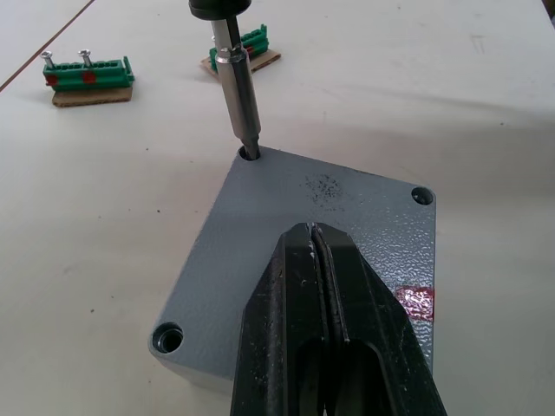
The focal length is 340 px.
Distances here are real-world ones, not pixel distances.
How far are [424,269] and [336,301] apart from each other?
0.05 metres

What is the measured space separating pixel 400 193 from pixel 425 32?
241 mm

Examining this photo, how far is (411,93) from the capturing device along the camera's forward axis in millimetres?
244

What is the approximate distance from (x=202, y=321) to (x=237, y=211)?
1.40 inches

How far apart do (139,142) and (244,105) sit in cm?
12.3

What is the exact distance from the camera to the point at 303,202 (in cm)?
11.4

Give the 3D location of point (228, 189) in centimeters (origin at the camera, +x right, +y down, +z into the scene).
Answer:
(-1.7, -0.6, 11.5)

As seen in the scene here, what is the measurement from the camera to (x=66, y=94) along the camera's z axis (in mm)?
207

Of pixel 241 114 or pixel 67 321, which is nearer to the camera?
pixel 241 114

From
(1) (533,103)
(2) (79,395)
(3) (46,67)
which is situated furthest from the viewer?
(1) (533,103)

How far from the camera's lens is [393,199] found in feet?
0.39

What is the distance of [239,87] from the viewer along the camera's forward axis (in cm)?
9.7

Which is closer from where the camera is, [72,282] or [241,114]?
[241,114]

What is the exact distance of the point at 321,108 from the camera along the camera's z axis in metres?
0.23

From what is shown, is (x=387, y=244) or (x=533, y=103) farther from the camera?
(x=533, y=103)

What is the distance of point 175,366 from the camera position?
0.09 meters

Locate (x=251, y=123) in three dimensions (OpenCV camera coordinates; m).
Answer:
(-0.008, -0.025, 0.106)

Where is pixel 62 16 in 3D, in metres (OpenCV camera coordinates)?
(-0.169, -0.148, 0.265)

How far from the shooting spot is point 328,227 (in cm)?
9.4

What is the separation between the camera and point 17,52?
0.24 m

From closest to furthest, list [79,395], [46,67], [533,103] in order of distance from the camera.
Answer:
1. [79,395]
2. [46,67]
3. [533,103]

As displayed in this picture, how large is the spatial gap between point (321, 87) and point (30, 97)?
190 mm

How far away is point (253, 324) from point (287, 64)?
0.22m
